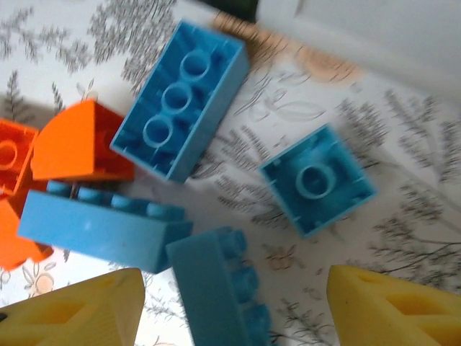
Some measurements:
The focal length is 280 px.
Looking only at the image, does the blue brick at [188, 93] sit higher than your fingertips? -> yes
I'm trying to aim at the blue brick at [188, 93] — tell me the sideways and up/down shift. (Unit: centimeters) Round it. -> 2 to the left, 5 up
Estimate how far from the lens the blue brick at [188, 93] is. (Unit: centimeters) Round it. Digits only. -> 12
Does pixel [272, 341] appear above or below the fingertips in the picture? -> below
